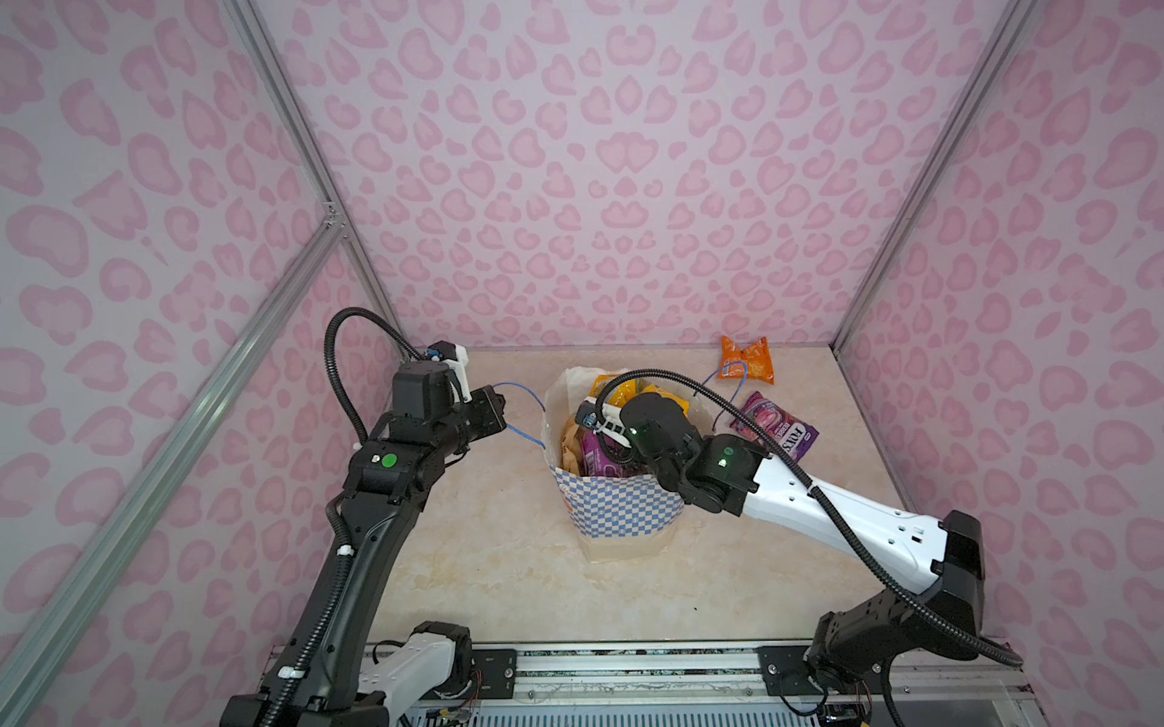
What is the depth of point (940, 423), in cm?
92.5
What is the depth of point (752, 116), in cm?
84.5
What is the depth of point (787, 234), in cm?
102.2
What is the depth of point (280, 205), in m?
0.792
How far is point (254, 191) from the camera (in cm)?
74.3
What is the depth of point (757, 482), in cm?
48.9
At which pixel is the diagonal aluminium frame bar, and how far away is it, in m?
(183, 441), 0.577 m
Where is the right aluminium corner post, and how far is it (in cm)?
(1017, 14), 70.2 cm
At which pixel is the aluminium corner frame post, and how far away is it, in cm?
(250, 16), 68.6 cm
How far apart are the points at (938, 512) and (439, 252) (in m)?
1.214
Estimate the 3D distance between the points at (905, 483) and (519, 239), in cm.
103.1
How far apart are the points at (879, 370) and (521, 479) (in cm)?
90.2
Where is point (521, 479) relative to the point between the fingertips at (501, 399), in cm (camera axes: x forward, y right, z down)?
25.0, -0.9, 18.0
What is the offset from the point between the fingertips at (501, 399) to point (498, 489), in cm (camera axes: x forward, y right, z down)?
23.5, -5.7, 19.7
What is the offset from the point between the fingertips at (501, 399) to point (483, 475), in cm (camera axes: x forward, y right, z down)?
25.5, -9.3, 17.3
